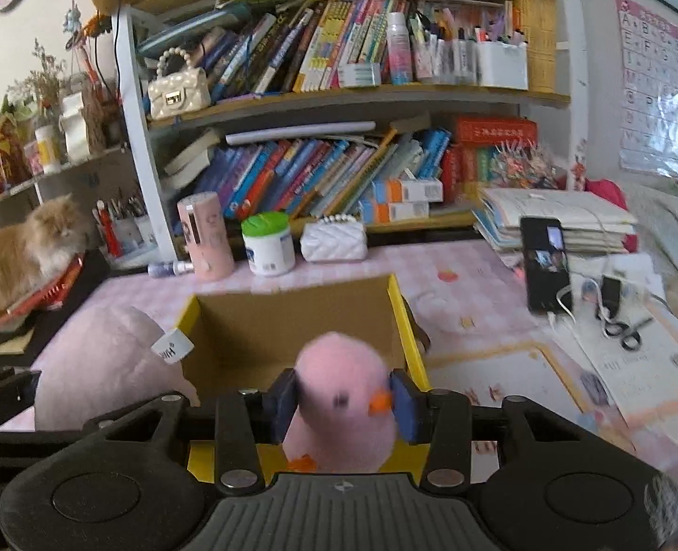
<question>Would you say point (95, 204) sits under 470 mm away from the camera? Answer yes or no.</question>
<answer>No</answer>
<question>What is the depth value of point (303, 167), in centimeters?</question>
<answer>72.0 cm</answer>
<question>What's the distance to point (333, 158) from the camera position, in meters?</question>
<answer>0.710 m</answer>
